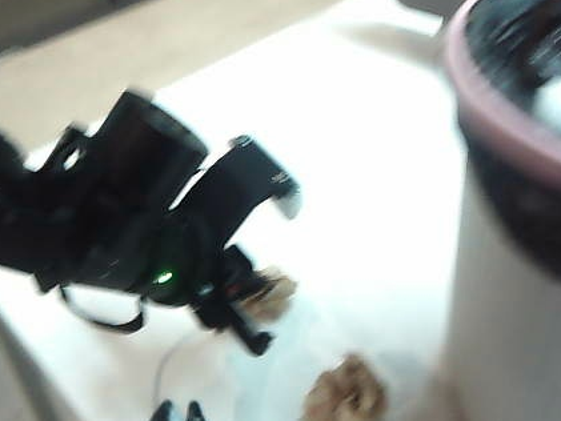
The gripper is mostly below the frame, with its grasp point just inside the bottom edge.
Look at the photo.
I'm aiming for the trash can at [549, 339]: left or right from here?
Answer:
Right, as far as I can tell.
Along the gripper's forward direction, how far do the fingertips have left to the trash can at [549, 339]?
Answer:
152 mm ahead.
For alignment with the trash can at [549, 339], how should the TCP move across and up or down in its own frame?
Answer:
It's 161 mm right and 144 mm down.
